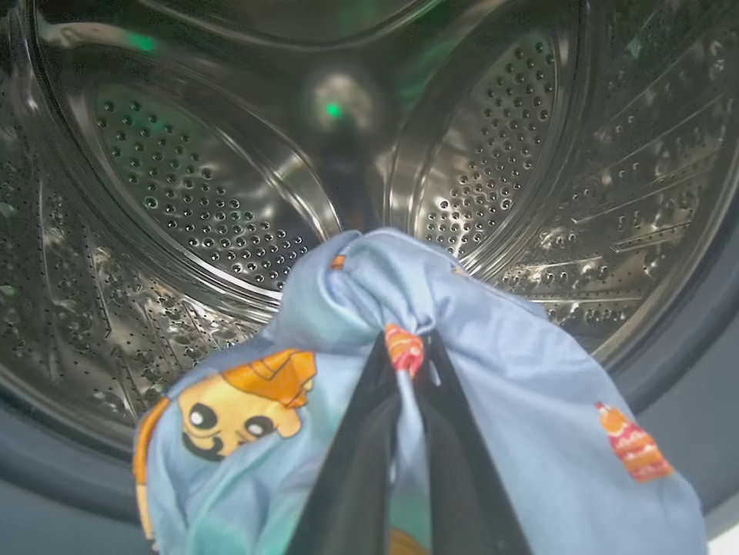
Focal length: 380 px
sensor-to-pixel (13,126) distance:
24.0 cm
d(pixel (412,146), pixel (150,94)):
19.6 cm
straight-line distance pixel (13,126) to pixel (370,161):
23.2 cm
3D distance between pixel (148,99) and pixel (329,118):
12.5 cm
